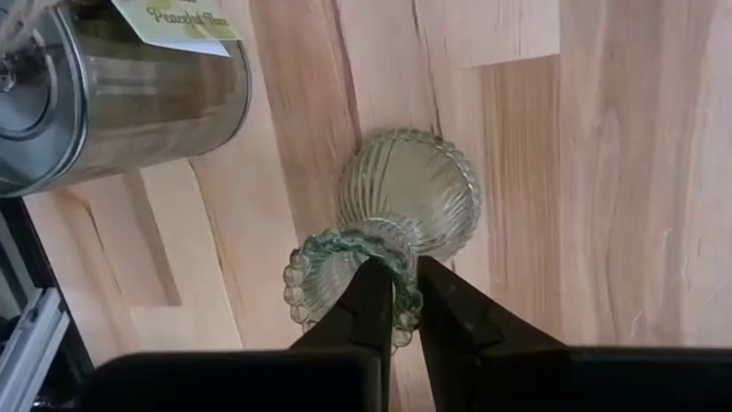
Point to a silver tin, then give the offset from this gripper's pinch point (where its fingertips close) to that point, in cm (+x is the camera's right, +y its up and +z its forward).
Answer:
(109, 93), offset (-9.0, 5.3, 0.2)

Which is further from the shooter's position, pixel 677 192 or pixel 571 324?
pixel 571 324

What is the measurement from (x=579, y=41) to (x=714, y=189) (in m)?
0.09

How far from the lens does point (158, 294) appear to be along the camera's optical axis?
235mm

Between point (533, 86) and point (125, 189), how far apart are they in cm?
22.6

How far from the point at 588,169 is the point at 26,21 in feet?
0.67

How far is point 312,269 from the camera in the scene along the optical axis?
11.5 centimetres

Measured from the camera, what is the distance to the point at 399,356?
0.22 m

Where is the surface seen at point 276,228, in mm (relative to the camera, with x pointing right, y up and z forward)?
(-54, -12, 207)

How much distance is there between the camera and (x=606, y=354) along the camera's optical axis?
0.04 meters

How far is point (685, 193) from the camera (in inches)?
6.22

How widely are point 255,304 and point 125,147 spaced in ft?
0.42

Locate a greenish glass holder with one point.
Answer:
[394, 223]

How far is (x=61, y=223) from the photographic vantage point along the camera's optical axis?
0.24 metres

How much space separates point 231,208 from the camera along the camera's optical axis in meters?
0.21

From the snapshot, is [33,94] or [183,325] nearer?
[33,94]

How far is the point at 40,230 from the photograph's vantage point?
242 mm

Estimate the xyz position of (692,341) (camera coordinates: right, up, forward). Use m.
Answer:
(0.153, -0.065, 0.176)

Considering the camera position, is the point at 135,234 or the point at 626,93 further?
the point at 135,234
